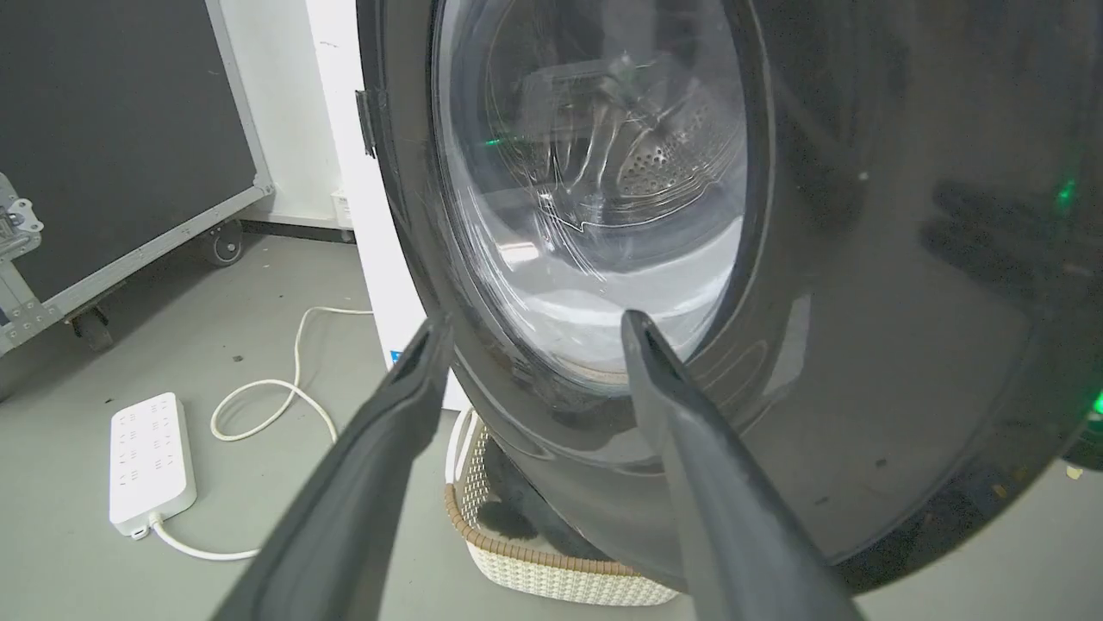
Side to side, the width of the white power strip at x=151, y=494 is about 11.5 cm.
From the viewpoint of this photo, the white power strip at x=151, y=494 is 55.8 cm away.
